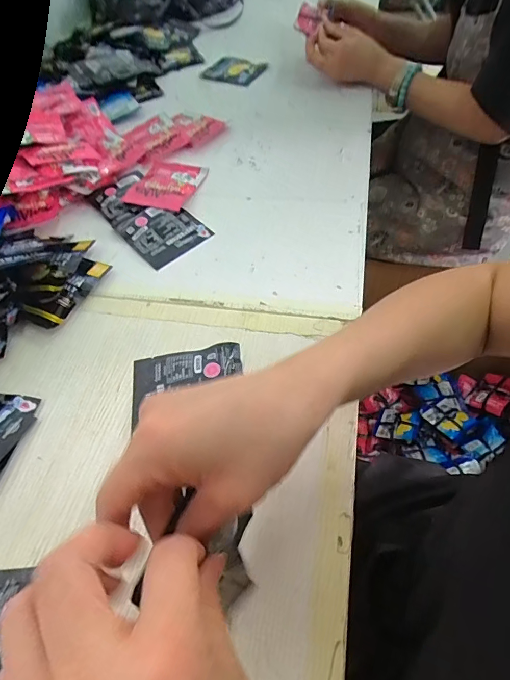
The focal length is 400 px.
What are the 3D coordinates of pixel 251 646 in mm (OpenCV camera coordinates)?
(-2, 202, 266)

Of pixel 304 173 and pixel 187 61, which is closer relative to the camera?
pixel 304 173

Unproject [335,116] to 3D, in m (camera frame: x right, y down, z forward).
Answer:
(0.128, -0.355, 0.639)

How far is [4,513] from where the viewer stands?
328 mm

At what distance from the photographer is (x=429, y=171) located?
2.554 feet

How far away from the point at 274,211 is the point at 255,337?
0.208 m

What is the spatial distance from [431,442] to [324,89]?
2.564 feet

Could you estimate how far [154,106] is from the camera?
0.679 m

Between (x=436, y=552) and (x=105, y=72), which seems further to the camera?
(x=105, y=72)

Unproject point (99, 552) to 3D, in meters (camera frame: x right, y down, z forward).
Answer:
(-0.062, 0.085, 0.161)

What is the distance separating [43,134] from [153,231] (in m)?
0.239

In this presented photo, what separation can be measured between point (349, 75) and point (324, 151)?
0.333 m

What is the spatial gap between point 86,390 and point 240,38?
37.97 inches

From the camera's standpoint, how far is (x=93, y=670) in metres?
0.129

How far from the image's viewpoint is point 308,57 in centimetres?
68.0

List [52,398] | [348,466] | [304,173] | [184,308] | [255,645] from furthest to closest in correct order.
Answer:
1. [304,173]
2. [184,308]
3. [52,398]
4. [348,466]
5. [255,645]

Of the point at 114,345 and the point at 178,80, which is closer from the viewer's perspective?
the point at 114,345

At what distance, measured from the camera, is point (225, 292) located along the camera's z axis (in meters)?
0.443

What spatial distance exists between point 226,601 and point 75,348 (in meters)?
0.275

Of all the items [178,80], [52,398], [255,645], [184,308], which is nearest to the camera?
[255,645]

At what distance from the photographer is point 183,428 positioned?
176 mm

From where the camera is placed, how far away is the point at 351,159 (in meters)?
0.570

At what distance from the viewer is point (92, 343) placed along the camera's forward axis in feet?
1.375
